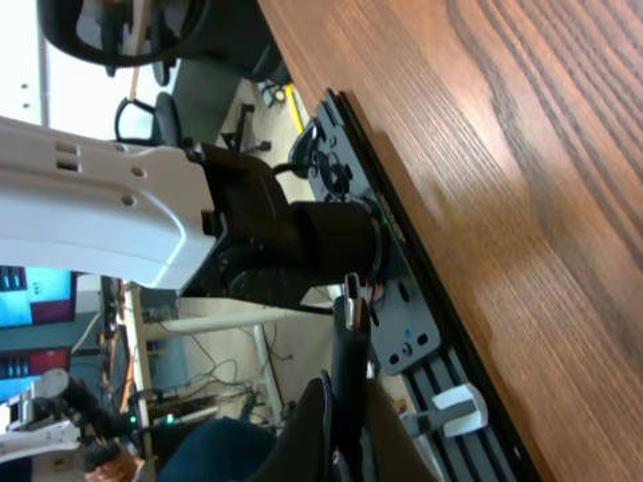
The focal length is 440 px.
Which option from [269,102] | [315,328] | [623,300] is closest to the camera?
[623,300]

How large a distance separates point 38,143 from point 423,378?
257 mm

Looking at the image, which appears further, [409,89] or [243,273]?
[409,89]

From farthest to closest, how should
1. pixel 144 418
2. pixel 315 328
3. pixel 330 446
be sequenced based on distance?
pixel 315 328 > pixel 144 418 > pixel 330 446

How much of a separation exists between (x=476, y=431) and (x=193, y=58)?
4.099ft

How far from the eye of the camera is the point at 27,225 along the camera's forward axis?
18.2cm

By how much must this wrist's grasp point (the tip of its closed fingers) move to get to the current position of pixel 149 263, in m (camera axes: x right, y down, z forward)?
(-0.089, -0.024, 0.122)

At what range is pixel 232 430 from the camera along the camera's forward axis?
1.090m

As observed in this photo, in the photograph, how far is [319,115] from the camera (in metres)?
0.405

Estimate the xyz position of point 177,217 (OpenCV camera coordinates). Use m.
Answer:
(-0.068, -0.011, 0.211)

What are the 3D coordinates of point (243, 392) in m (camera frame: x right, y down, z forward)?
(-0.436, 0.857, 2.476)

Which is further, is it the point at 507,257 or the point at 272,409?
the point at 272,409

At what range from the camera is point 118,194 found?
0.199 metres

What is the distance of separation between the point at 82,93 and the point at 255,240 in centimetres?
300.4

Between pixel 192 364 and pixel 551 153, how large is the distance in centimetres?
272.9

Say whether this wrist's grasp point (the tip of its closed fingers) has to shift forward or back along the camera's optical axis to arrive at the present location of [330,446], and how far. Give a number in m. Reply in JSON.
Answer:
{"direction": "back", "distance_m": 0.024}

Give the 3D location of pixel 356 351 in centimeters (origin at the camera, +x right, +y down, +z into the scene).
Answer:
(0.7, 2.1, 8.3)

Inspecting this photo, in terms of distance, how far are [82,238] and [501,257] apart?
0.228 m

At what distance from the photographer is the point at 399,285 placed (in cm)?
30.3

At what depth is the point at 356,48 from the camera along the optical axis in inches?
15.08

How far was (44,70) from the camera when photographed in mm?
2584

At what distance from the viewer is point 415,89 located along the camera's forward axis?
322mm

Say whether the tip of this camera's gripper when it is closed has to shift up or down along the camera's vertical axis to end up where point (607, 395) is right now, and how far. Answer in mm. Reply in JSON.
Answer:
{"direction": "down", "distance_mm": 45}

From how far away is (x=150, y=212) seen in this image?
20.4 cm

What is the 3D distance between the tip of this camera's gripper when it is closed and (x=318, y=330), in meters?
2.003

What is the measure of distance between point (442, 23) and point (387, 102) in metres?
0.073

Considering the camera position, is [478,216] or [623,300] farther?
[478,216]
